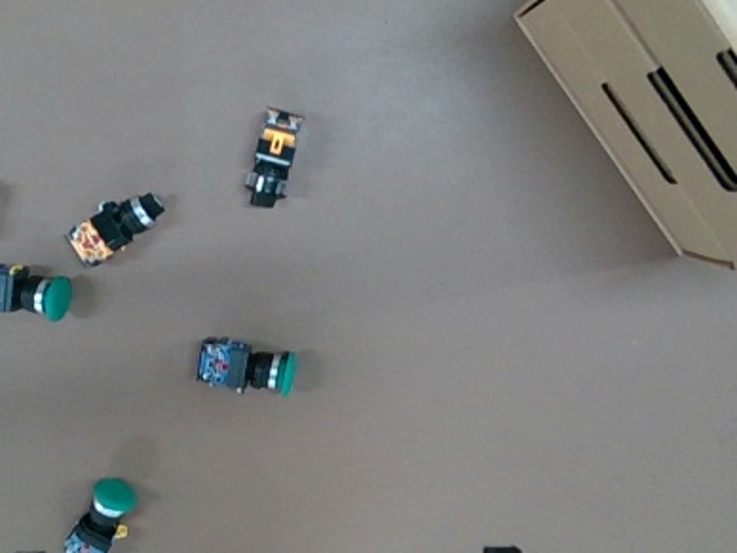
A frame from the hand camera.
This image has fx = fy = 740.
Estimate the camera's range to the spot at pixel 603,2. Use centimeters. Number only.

44.1

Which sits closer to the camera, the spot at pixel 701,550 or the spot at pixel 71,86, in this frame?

spot at pixel 71,86

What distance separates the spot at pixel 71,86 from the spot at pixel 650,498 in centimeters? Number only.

61.1

